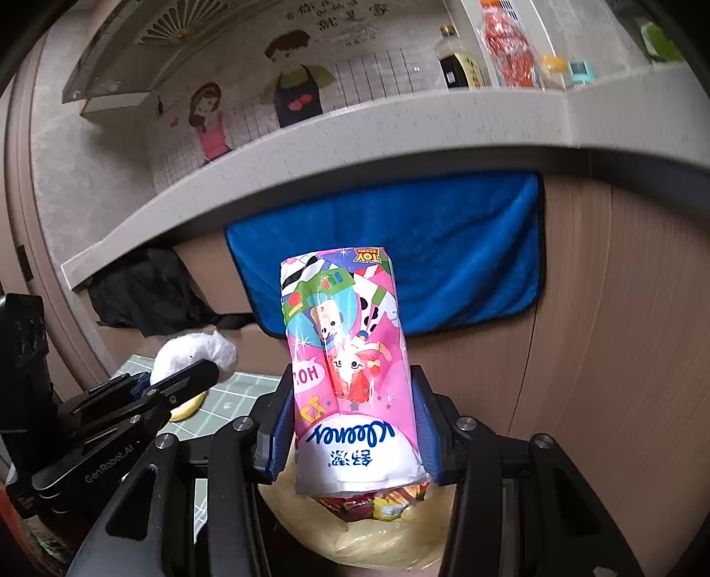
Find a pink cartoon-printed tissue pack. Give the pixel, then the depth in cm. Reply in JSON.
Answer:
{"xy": [349, 355], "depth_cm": 10.4}

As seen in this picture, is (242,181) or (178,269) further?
(178,269)

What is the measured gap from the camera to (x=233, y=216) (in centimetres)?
30.4

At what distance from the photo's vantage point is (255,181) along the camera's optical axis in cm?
25.2

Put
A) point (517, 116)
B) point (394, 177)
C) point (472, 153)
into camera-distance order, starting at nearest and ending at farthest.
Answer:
point (517, 116) → point (472, 153) → point (394, 177)

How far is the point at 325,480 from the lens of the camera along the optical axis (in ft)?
0.28

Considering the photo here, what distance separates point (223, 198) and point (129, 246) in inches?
10.64

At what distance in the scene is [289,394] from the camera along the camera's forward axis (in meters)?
0.10

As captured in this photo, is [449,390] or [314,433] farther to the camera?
[449,390]

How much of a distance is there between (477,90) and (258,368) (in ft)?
1.58

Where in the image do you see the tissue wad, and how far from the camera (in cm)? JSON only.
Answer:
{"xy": [195, 355], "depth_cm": 15.7}

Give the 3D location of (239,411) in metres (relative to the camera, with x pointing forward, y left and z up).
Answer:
(0.371, 0.176, -0.172)

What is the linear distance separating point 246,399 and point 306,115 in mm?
805

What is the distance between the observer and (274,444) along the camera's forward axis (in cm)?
7.1

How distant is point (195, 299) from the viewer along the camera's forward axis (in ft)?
1.25

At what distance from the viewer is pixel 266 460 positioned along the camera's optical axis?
6.6 cm

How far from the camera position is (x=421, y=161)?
0.22 meters

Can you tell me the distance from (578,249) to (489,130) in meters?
0.15

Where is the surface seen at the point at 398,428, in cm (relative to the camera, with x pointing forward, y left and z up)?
(9.3, -1.7, -4.8)
